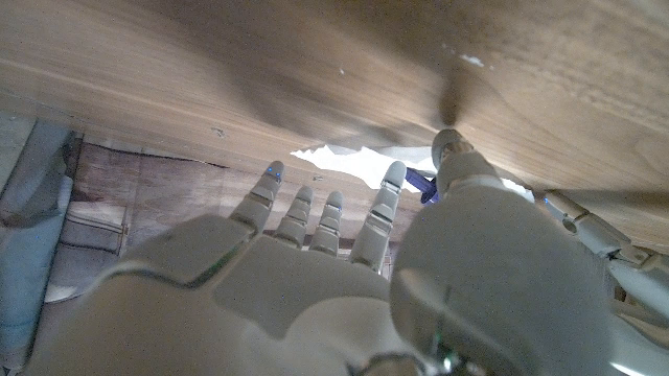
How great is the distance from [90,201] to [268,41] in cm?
82.0

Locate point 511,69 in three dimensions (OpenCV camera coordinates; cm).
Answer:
(6.1, -4.1, 8.2)

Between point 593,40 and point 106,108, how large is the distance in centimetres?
40.4

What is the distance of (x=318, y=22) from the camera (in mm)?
79

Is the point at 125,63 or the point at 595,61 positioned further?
the point at 125,63

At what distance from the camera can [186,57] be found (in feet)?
0.396

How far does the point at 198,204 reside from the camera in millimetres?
684

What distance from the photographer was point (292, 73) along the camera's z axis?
0.374 feet

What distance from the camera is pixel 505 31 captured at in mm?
68

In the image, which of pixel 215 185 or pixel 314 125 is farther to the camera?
pixel 215 185

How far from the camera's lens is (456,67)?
0.086 meters

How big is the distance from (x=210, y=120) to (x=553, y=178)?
305 millimetres

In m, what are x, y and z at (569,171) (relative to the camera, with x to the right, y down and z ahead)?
(0.164, -0.016, 0.164)

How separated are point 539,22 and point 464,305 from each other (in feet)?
0.238

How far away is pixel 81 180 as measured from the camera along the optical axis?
1.969ft

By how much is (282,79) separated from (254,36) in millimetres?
30

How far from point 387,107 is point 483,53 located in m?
0.055

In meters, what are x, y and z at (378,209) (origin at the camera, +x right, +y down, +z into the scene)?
(0.024, 0.007, 0.138)

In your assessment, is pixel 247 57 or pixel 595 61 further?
pixel 247 57

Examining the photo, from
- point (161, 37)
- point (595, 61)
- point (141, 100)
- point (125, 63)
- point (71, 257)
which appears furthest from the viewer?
point (71, 257)

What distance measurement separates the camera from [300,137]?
221 millimetres

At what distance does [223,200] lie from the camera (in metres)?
0.698

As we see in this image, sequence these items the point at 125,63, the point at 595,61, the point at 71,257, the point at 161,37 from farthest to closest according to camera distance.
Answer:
the point at 71,257
the point at 125,63
the point at 161,37
the point at 595,61
